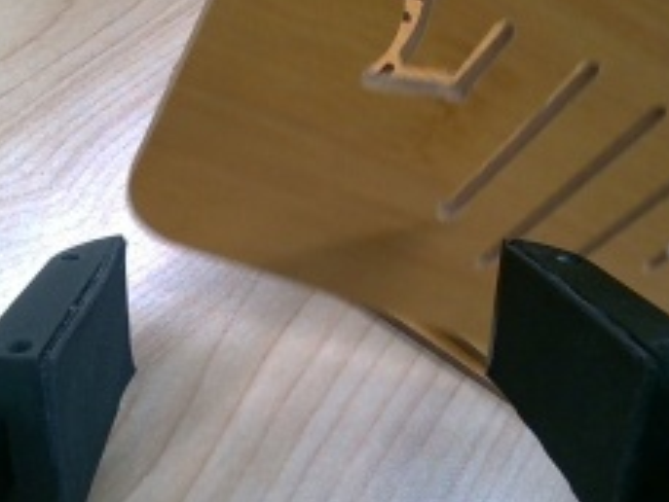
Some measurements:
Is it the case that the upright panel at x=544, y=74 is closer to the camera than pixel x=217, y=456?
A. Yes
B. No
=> A. Yes
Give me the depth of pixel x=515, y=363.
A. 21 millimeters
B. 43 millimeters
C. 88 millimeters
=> C. 88 millimeters
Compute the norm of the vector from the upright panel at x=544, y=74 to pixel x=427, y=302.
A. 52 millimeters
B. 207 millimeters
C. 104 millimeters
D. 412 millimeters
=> A. 52 millimeters
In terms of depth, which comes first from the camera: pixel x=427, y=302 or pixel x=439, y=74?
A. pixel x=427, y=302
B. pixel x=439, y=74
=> B. pixel x=439, y=74
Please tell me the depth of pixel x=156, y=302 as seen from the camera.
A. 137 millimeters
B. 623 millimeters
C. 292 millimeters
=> A. 137 millimeters
